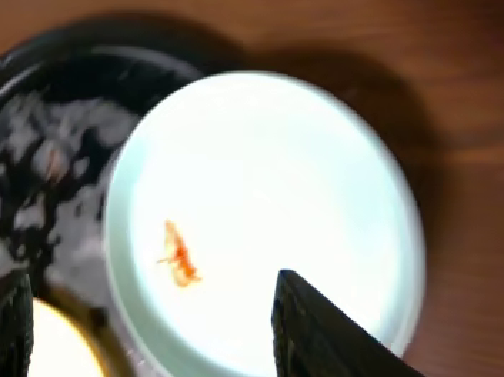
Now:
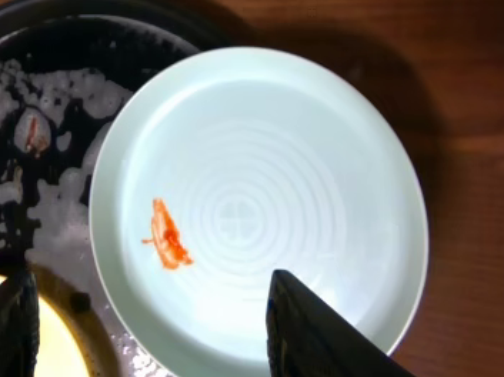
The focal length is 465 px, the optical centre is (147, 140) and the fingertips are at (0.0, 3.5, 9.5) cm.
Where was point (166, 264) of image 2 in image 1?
[178, 282]
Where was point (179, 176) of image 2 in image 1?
[187, 197]
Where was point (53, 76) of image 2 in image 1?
[70, 106]
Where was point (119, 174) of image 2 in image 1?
[131, 196]
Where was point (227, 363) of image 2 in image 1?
out of view
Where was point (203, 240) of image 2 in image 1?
[212, 259]
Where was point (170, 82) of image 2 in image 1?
[175, 108]
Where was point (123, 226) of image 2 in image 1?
[136, 245]
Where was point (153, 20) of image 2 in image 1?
[158, 50]
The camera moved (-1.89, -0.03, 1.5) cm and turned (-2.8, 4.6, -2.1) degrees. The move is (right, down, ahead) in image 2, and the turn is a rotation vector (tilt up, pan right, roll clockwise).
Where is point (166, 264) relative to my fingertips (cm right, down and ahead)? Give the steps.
Same point in image 1: (178, 282)
Lens distortion: small
With the camera's turn undone = (178, 282) rotated by (2.8, -4.6, 2.1) degrees = (136, 258)
Parallax in x = 136 - 166 = -30 px
Pixels from centre = 136 - 147 = -11 px
Depth = (focal length × move right - pixels from centre × move ahead) / parallax = (465 × (-1.89) - (-11) × 1.5) / (-30) = (-878.85 - (-16.5)) / (-30) = -862.35 / (-30) = 28.7 cm
Right of the camera = (x - centre x) × depth / focal length = (166 - 147) × 28.7 / 465 = 1.2 cm
Down from the camera = (y - centre y) × depth / focal length = (264 - 140) × 28.7 / 465 = 7.7 cm
Offset = (right, down, depth) - fingertips = (1.2, 7.7, 28.7) - (0.0, 3.5, 9.5) = (1.2, 4.2, 19.2) cm
Would the fingertips close on that exact spot? no
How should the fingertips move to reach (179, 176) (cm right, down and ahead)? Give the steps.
Same point in image 1: (187, 197)
Lens distortion: small
With the camera's turn undone = (187, 197) rotated by (2.8, -4.6, 2.1) degrees = (148, 175)
Parallax in x = 148 - 179 = -31 px
Pixels from centre = 148 - 147 = 1 px
Depth = (focal length × move right - pixels from centre × move ahead) / parallax = (465 × (-1.89) - 1 × 1.5) / (-31) = (-878.85 - 1.5) / (-31) = -880.35 / (-31) = 28.4 cm
Right of the camera = (x - centre x) × depth / focal length = (179 - 147) × 28.4 / 465 = 2.0 cm
Down from the camera = (y - centre y) × depth / focal length = (176 - 140) × 28.4 / 465 = 2.2 cm
Offset = (right, down, depth) - fingertips = (2.0, 2.2, 28.4) - (0.0, 3.5, 9.5) = (2.0, -1.3, 18.9) cm
Would the fingertips close on that exact spot? no
